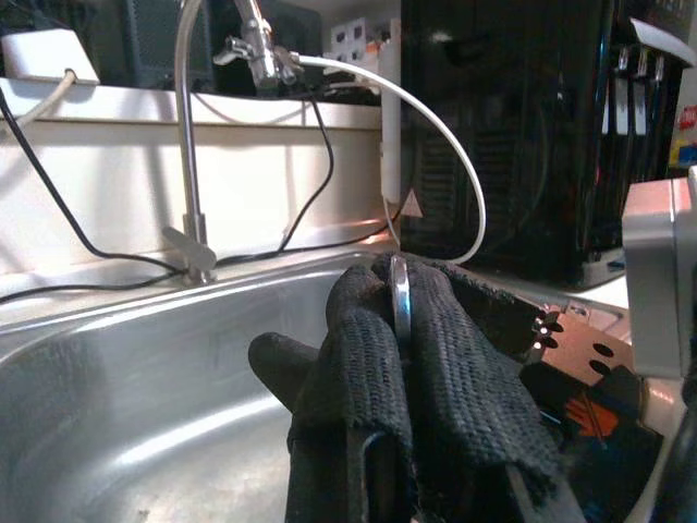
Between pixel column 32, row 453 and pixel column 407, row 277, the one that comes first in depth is pixel column 407, row 277.
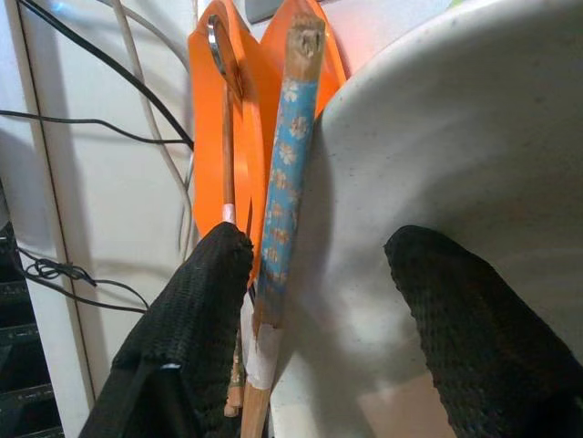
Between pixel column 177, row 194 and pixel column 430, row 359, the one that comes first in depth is pixel column 430, row 359.
